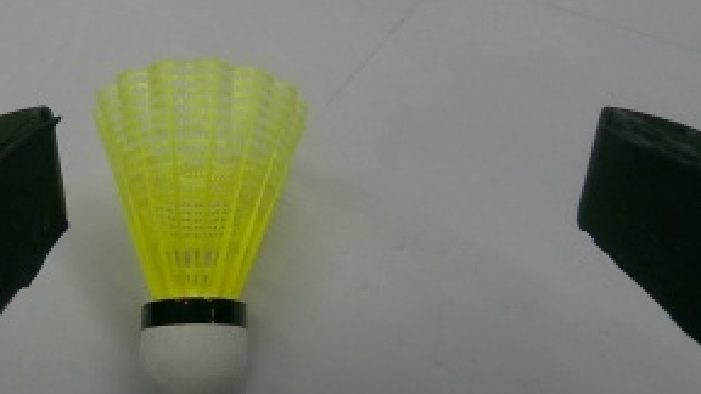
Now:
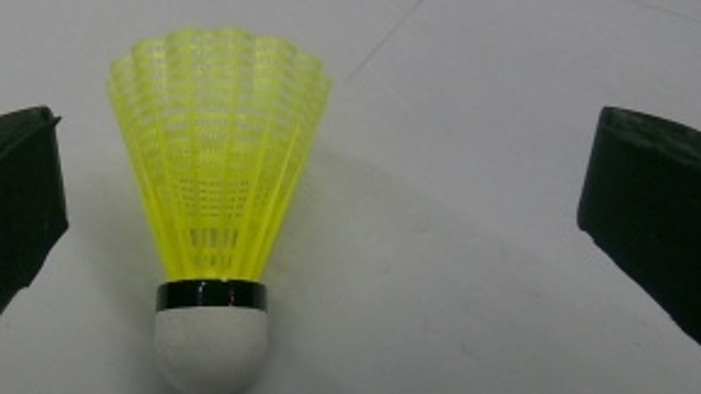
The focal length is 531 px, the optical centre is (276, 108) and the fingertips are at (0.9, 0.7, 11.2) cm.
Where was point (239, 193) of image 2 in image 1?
[221, 214]
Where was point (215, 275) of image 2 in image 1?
[197, 293]
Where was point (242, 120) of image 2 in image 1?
[221, 146]
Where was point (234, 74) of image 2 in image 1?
[214, 102]
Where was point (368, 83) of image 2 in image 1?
[348, 105]
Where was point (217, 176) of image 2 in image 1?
[199, 198]
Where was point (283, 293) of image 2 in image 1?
[263, 309]
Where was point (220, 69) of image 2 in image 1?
[200, 98]
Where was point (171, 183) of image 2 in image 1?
[155, 206]
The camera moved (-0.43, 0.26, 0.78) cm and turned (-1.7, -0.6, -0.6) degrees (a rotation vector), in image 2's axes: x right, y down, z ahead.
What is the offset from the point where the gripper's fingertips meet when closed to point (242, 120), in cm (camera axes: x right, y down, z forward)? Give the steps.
In image 1: (221, 146)
Lens distortion: small
Without the rotation = (221, 146) rotated by (1.7, 0.6, 0.6) degrees = (226, 130)
Disparity in x = 226 - 242 = -16 px
Pixels from centre = 226 - 276 = -50 px
Depth = (focal length * move right - pixels from centre * move ahead) / disparity = (531 * (-0.43) - (-50) * 0.78) / (-16) = (-228.33 - (-39)) / (-16) = -189.33 / (-16) = 11.8 cm
Right of the camera = (x - centre x) * depth / focal length = (242 - 276) * 11.8 / 531 = -0.8 cm
Down from the camera = (y - centre y) * depth / focal length = (120 - 108) * 11.8 / 531 = 0.3 cm
From the fingertips = (right, down, depth) - fingertips = (-0.8, 0.3, 11.8) - (0.9, 0.7, 11.2) = (-1.7, -0.4, 0.6) cm
Between the fingers? maybe
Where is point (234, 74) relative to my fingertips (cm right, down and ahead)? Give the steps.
In image 1: (214, 102)
Lens distortion: small
Without the rotation = (214, 102) rotated by (1.7, 0.6, 0.6) degrees = (220, 86)
Disparity in x = 220 - 234 = -14 px
Pixels from centre = 220 - 276 = -56 px
Depth = (focal length * move right - pixels from centre * move ahead) / disparity = (531 * (-0.43) - (-56) * 0.78) / (-14) = (-228.33 - (-43.68)) / (-14) = -184.65 / (-14) = 13.2 cm
Right of the camera = (x - centre x) * depth / focal length = (234 - 276) * 13.2 / 531 = -1.0 cm
Down from the camera = (y - centre y) * depth / focal length = (74 - 108) * 13.2 / 531 = -0.8 cm
From the fingertips = (right, down, depth) - fingertips = (-1.0, -0.8, 13.2) - (0.9, 0.7, 11.2) = (-1.9, -1.5, 2.0) cm
Between the fingers? no
